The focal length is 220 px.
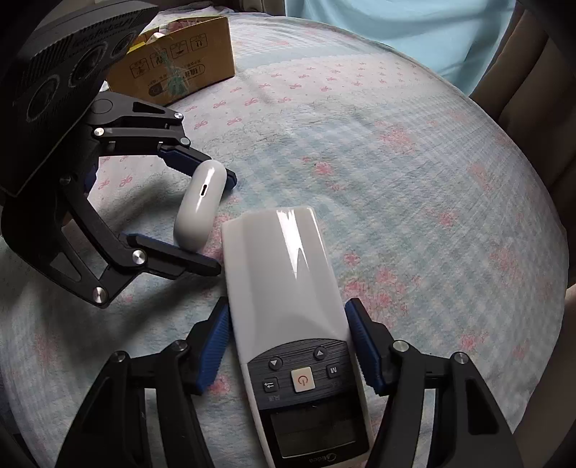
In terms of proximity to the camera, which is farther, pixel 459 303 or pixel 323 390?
pixel 459 303

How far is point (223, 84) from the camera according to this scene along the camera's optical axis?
9.20 inches

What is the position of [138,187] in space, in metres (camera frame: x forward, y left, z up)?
(0.161, 0.135, 0.054)

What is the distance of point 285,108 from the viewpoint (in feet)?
0.649

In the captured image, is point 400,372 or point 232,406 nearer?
point 400,372

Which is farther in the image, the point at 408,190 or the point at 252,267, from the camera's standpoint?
the point at 408,190

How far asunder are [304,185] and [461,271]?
0.139 meters

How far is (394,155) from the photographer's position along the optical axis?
0.173 m

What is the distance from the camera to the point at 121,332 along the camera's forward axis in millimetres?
110

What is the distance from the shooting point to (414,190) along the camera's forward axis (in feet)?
0.516

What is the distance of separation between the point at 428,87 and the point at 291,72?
10.15 inches

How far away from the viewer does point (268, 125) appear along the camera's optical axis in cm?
18.6

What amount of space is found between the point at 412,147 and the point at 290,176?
13.3 centimetres

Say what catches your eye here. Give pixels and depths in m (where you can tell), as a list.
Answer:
- curtain (396, 32)
- remote control (288, 306): 0.105 m
- cardboard box (179, 68)

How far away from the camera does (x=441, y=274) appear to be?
0.423 ft

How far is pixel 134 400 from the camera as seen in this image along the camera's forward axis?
50 mm

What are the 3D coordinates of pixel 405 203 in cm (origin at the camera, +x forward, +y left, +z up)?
(15.2, -9.1, 3.3)

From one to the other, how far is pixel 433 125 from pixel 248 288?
0.286 m
